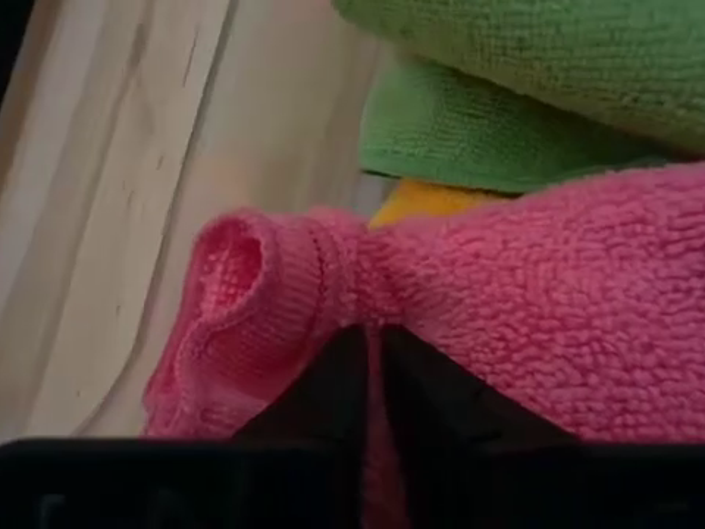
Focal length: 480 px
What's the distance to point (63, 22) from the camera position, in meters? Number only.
0.195
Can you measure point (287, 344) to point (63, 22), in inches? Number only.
7.3
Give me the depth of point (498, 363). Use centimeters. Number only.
9.5
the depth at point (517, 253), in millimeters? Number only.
99
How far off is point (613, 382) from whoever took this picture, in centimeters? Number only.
8.8
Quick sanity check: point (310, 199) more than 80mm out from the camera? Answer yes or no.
Yes.
